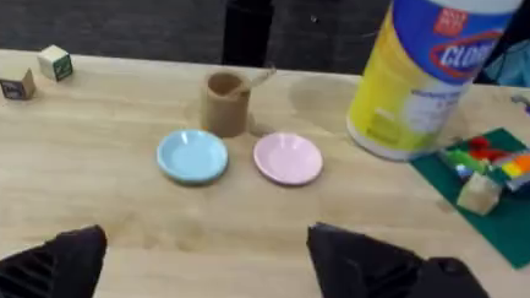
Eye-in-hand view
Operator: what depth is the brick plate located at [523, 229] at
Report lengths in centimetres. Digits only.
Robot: 47.9
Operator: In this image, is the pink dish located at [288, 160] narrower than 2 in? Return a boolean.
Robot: False
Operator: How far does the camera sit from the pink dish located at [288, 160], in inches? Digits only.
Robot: 20.4
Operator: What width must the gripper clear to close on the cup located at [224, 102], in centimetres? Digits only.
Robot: 5.4
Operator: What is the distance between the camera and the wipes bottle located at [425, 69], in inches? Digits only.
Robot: 17.3
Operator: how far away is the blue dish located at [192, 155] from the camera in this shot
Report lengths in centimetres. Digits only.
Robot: 50.8
